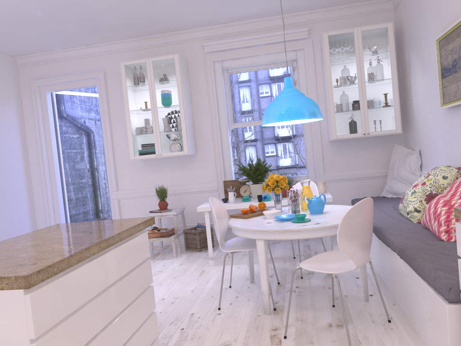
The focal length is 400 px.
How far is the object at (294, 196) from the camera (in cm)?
327.8
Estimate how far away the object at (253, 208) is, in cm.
354.9
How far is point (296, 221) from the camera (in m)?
2.97
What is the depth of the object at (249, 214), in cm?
352.5
